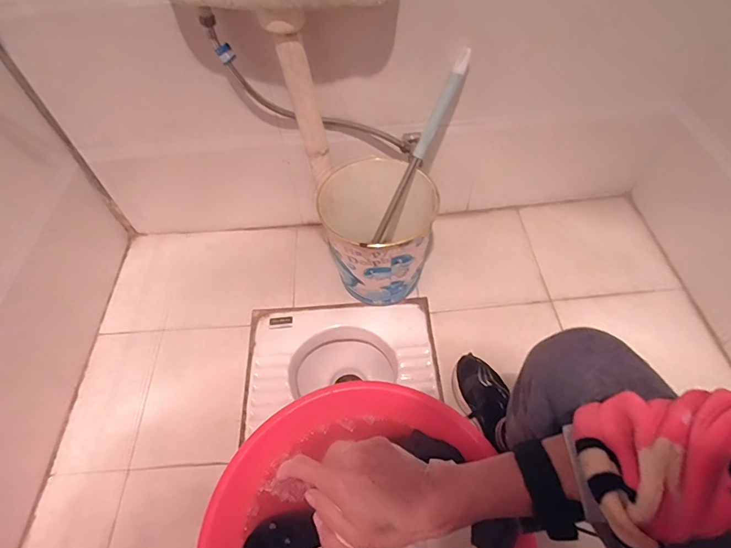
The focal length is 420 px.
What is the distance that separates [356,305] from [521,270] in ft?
1.416

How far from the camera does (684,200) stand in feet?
3.378

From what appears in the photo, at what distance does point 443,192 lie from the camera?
1.177 m

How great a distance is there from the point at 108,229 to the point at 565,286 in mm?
1191

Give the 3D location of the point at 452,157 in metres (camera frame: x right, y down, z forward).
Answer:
(0.231, -0.306, 1.116)

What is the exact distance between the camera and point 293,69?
76.9 centimetres

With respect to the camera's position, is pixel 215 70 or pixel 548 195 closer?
pixel 215 70

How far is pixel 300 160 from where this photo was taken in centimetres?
102.2

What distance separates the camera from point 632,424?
1.025 feet

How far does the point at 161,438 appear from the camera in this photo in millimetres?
864

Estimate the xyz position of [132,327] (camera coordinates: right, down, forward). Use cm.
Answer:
(-56.5, 13.0, 102.5)

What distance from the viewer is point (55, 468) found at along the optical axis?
846mm

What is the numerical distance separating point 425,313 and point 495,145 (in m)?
0.501

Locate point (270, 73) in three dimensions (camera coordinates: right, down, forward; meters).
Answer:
(-0.190, -0.401, 0.844)

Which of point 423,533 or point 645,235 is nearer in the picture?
point 423,533

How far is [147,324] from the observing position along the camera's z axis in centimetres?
102.7

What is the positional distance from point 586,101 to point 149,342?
3.870 ft

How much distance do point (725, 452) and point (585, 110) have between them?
37.56 inches

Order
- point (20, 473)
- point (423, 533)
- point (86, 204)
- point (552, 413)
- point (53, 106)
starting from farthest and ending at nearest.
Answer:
1. point (86, 204)
2. point (53, 106)
3. point (20, 473)
4. point (552, 413)
5. point (423, 533)

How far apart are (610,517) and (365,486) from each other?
0.180 metres

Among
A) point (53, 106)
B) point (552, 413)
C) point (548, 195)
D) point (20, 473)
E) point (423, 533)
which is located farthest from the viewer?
point (548, 195)

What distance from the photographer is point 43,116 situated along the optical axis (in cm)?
90.1

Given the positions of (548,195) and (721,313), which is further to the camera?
(548,195)
